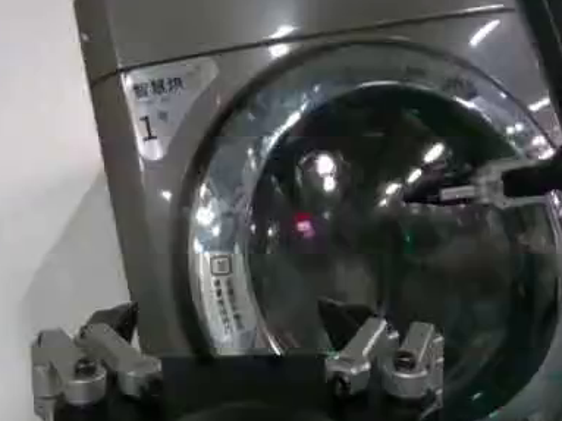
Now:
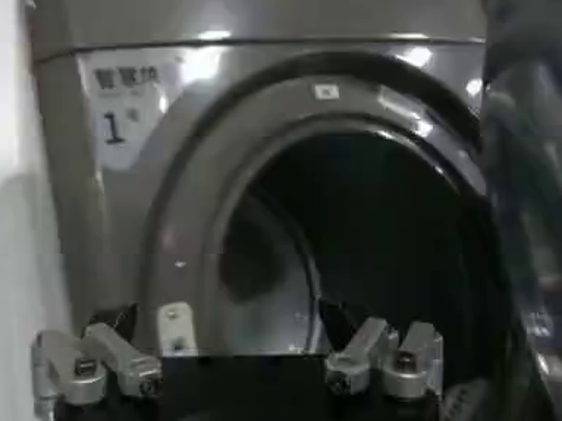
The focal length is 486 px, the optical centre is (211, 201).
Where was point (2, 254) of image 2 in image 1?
[102, 235]
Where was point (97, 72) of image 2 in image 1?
[134, 86]
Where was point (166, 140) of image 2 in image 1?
[192, 134]
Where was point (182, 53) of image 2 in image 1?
[204, 62]
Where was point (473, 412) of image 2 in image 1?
[493, 362]
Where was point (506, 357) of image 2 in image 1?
[529, 311]
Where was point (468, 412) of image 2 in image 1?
[489, 362]
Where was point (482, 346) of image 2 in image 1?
[505, 302]
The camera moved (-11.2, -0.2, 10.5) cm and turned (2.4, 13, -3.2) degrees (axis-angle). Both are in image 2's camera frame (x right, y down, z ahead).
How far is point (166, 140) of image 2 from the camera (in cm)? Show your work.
In image 1: (192, 134)
Lens distortion: small
Corrected for the turn = (192, 134) rotated by (-2.4, -13, 3.2) degrees = (82, 149)
Disparity in x = 82 - 166 = -84 px
Pixels from centre = 82 - 211 = -129 px
Depth = (focal length · move right - pixels from centre · move ahead) / disparity = (486 · (-11.2) - (-129) · 10.5) / (-84) = (-5443.2 - (-1354.5)) / (-84) = -4088.7 / (-84) = 48.7 cm
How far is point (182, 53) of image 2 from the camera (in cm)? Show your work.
In image 1: (204, 62)
Lens distortion: small
Corrected for the turn = (204, 62) rotated by (-2.4, -13, 3.2) degrees = (100, 77)
Disparity in x = 100 - 182 = -82 px
Pixels from centre = 100 - 211 = -111 px
Depth = (focal length · move right - pixels from centre · move ahead) / disparity = (486 · (-11.2) - (-111) · 10.5) / (-82) = (-5443.2 - (-1165.5)) / (-82) = -4277.7 / (-82) = 52.2 cm
